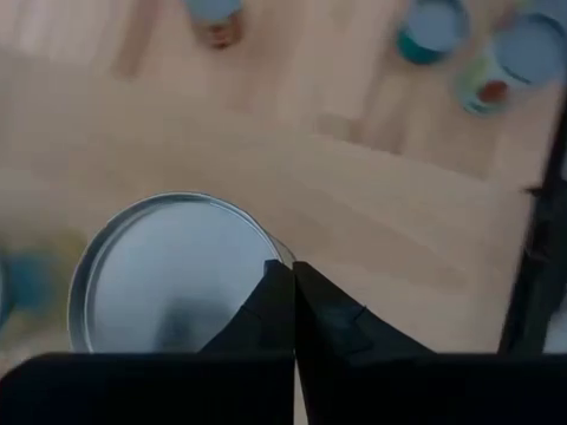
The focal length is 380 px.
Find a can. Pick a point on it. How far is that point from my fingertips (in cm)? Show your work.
Where the fingertips would meet: pixel (295, 282), depth ≈ 11.0 cm
Can: pixel (435, 30), depth ≈ 38.7 cm
Forward = object depth - fingertip depth = 38.7 - 11.0 = 27.7 cm
Right of the fingertips ≈ 16.9 cm
Down from the fingertips ≈ -20.9 cm
Distance = √(forward² + right² + down²) = √(27.7² + 16.9² + (-20.9)²) = 38.6 cm
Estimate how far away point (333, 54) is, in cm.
41.5
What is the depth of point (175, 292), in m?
0.106
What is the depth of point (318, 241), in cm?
25.4
